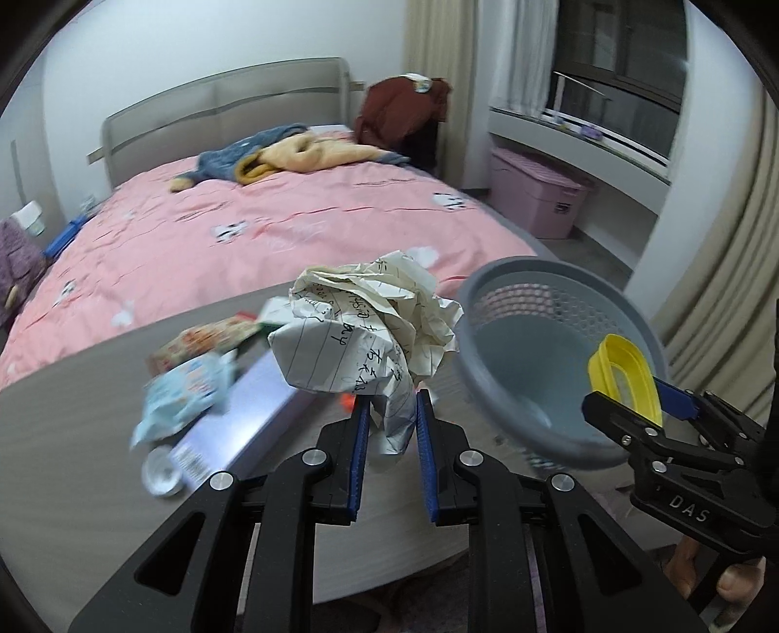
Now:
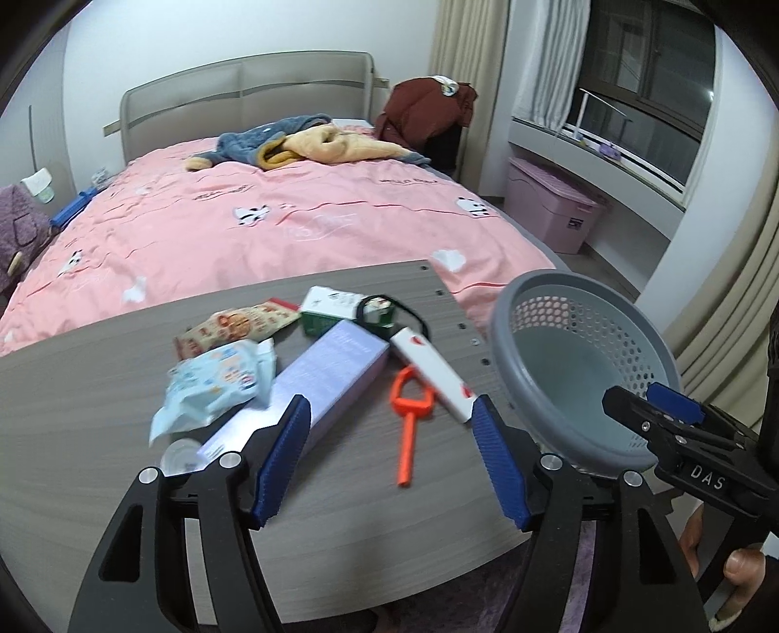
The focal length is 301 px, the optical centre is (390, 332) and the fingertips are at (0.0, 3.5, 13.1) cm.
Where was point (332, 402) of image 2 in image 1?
[282, 404]
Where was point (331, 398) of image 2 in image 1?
[280, 400]
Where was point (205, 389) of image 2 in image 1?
[173, 400]
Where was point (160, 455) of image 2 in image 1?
[142, 462]
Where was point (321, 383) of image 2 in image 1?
[271, 387]
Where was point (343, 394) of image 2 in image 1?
[292, 396]
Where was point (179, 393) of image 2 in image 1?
[151, 405]
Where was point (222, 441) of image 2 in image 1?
[188, 446]
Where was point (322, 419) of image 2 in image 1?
[274, 420]
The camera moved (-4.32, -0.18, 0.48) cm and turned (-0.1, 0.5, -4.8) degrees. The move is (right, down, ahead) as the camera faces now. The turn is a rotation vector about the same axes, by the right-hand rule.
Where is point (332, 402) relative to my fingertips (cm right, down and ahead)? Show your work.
In image 1: (282, 404)
Lens distortion: too large to triangulate
Estimated depth ≈ 18.7 cm
Right of the camera ≈ -3.8 cm
Down from the camera ≈ 4.5 cm
Offset = (right, down, depth) - fingertips = (-3.8, 4.5, 18.7) - (0.0, 3.5, 13.1) = (-3.8, 1.0, 5.6) cm
Would the fingertips close on that exact spot? no
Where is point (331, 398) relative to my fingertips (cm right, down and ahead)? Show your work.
In image 1: (280, 400)
Lens distortion: too large to triangulate
Estimated depth ≈ 18.8 cm
Right of the camera = (x - centre x) * depth / focal length = (331 - 390) * 18.8 / 301 = -3.7 cm
Down from the camera = (y - centre y) * depth / focal length = (398 - 332) * 18.8 / 301 = 4.1 cm
Offset = (right, down, depth) - fingertips = (-3.7, 4.1, 18.8) - (0.0, 3.5, 13.1) = (-3.7, 0.6, 5.7) cm
Would the fingertips close on that exact spot? no
